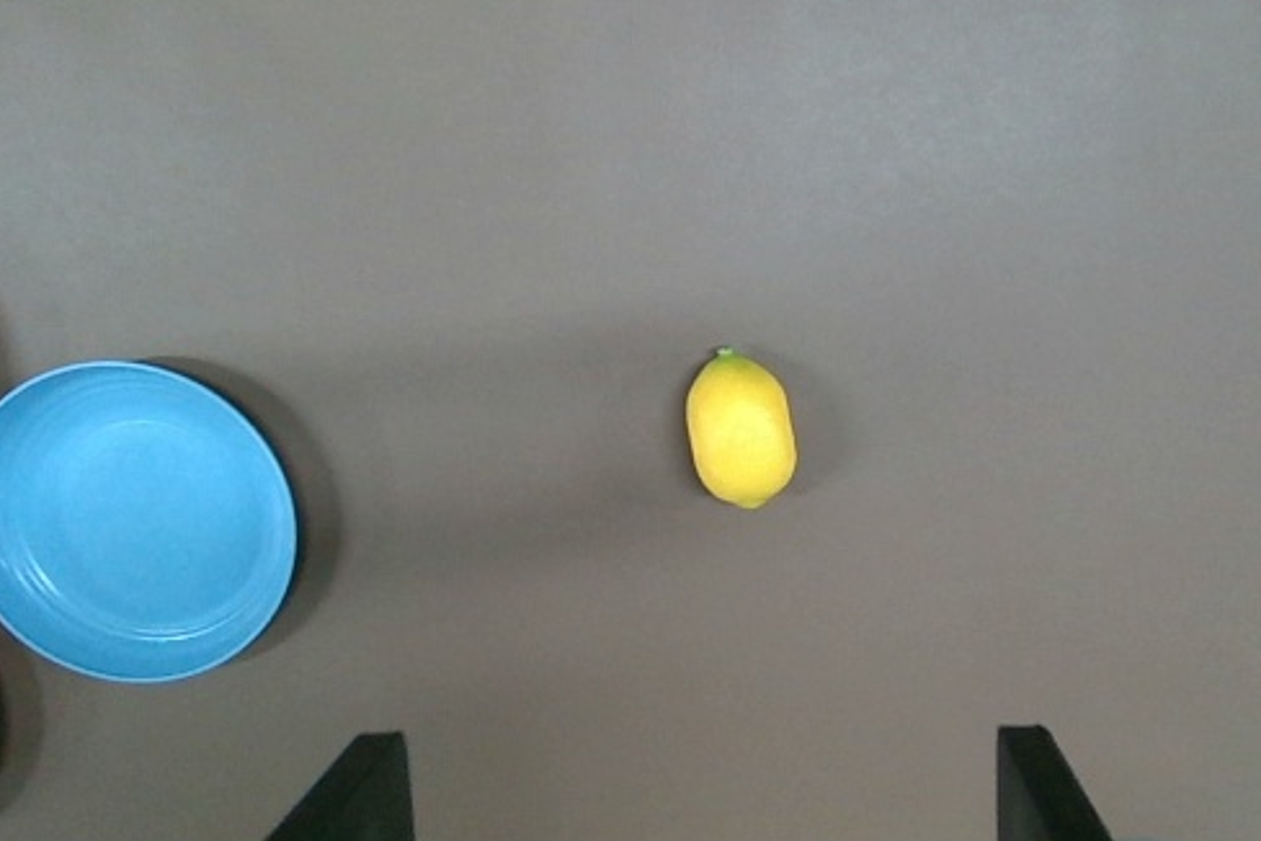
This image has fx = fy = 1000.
In terms of the image's left and right, which way does the blue plate at (122, 501) go to reach the lemon?
A. right B. left
Answer: A
With the gripper camera view in mind, would the lemon be wider than 100 mm?
A. No B. Yes
Answer: A
